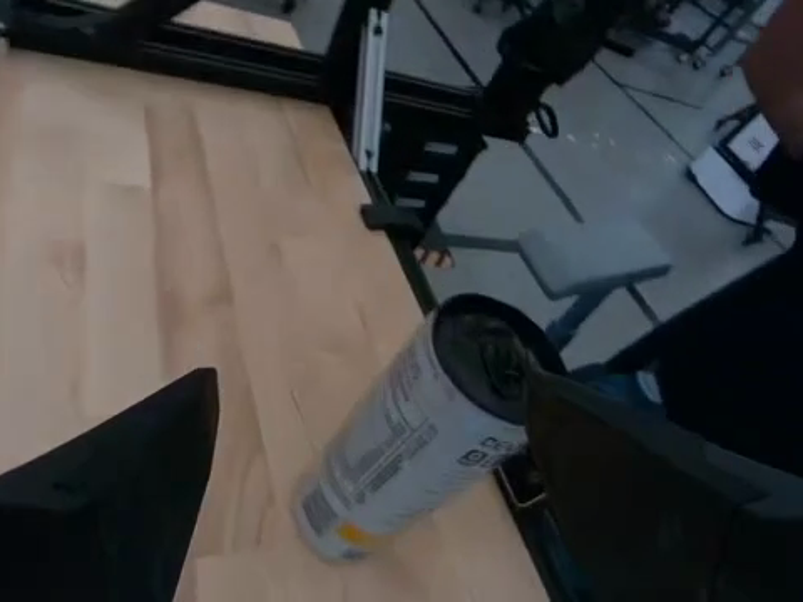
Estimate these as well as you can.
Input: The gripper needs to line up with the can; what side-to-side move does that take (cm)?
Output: right 2.4 centimeters
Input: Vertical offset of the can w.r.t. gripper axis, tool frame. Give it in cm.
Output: down 4.9 centimeters
